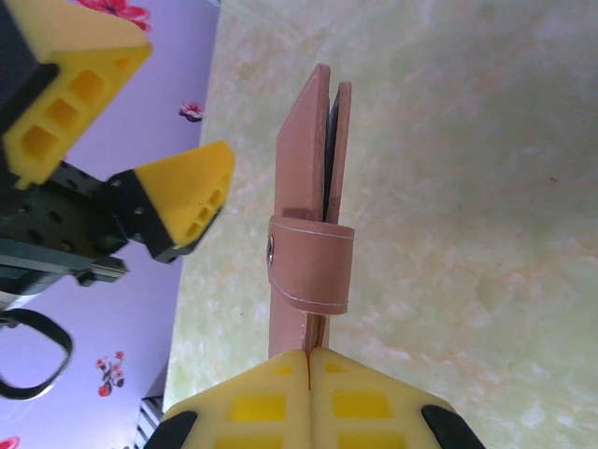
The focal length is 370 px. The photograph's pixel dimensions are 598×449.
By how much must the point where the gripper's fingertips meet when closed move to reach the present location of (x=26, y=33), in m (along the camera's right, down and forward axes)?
(-0.079, -0.090, 0.008)

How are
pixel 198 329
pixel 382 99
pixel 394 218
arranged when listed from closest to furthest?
1. pixel 394 218
2. pixel 382 99
3. pixel 198 329

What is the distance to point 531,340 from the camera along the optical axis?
0.19m

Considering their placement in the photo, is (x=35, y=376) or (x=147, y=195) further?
(x=35, y=376)

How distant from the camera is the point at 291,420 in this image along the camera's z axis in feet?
0.20

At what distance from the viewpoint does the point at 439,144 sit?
0.25m

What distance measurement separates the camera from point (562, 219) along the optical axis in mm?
188

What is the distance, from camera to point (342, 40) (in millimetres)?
345

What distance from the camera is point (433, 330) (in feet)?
0.77

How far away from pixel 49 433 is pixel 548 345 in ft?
2.10

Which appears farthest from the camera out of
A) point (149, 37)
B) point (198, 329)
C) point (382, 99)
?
point (149, 37)

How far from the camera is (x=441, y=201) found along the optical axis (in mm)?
243

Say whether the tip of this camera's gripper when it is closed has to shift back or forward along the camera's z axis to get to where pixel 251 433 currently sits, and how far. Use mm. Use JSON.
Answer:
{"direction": "back", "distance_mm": 34}

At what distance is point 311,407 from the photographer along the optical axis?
0.06m

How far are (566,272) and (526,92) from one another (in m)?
0.11

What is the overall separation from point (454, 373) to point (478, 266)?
0.219 feet

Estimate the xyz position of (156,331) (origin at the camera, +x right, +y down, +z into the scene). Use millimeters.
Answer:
(-244, 179, 610)

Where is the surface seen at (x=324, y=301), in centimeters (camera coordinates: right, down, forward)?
(0.5, 1.8, 8.4)

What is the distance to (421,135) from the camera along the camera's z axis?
26.2 cm

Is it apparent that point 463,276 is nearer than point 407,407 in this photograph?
No

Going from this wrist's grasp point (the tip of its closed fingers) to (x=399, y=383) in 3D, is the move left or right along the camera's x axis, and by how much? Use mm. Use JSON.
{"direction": "right", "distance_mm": 18}

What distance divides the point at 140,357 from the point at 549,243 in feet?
1.98

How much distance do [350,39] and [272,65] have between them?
13.0cm

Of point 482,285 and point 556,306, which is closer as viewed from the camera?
point 556,306

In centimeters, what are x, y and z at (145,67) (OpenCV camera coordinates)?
(-26.0, -26.1, 59.9)

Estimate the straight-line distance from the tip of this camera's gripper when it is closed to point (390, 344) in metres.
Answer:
0.18

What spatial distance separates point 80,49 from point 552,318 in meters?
0.23
